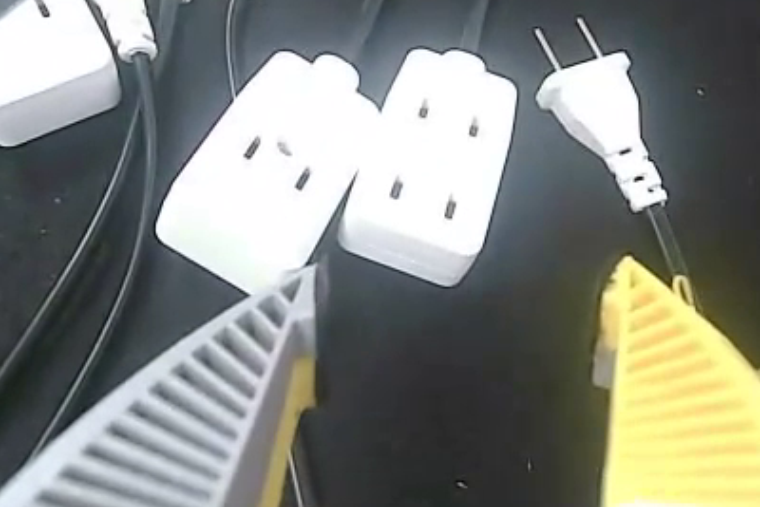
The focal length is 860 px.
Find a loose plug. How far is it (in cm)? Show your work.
Location: (593, 111)
Edge pixels: (563, 128), (640, 107)
Span in the image = √((640 − 563)² + (128 − 107)²) = 80 px
Physical span ≈ 2.0 cm
Depth = focal length × physical span / span in the image = 860 × 2.0 / 80 = 21.5 cm
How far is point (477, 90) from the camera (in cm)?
20.0
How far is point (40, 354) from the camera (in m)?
0.176
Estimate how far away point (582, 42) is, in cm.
23.7
